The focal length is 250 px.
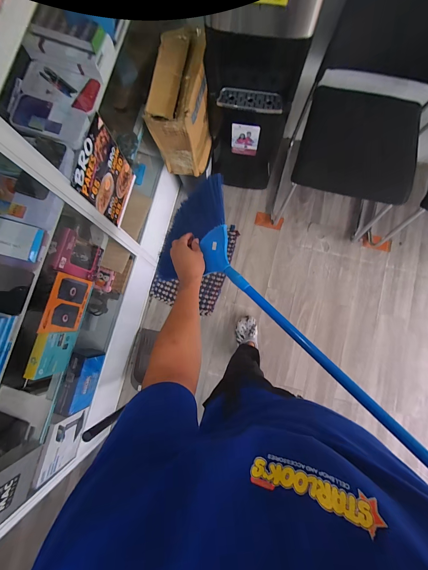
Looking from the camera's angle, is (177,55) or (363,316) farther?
(363,316)

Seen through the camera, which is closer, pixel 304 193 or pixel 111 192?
pixel 111 192

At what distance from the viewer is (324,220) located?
1.40m

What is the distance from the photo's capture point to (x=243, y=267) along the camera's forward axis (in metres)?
1.39

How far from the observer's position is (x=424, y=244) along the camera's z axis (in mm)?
1340

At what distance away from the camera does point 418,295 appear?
1324 mm

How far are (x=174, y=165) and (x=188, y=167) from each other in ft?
0.21

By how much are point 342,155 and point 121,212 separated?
1.21 metres

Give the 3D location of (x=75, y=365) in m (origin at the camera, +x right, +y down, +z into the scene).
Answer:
(-0.490, 0.286, 0.889)

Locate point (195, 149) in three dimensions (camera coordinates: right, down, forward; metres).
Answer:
(-0.071, -0.524, 0.973)

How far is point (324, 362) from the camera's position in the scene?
1.603ft

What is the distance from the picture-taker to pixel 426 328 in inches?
51.51

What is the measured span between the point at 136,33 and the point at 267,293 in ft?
4.05

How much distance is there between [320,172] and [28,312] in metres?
1.54

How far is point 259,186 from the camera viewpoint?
4.621 feet

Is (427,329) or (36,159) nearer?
(36,159)

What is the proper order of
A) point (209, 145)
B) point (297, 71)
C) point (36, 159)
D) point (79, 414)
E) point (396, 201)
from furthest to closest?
point (396, 201), point (209, 145), point (79, 414), point (297, 71), point (36, 159)

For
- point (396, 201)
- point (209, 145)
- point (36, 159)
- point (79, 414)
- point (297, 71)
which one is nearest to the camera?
point (36, 159)

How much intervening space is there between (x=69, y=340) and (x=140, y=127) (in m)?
0.76

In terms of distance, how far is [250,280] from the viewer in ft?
4.54

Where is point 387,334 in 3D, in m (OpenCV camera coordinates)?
(0.909, 0.261, 1.316)

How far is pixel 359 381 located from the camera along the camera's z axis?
1.29 m

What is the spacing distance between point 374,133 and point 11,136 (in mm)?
1468
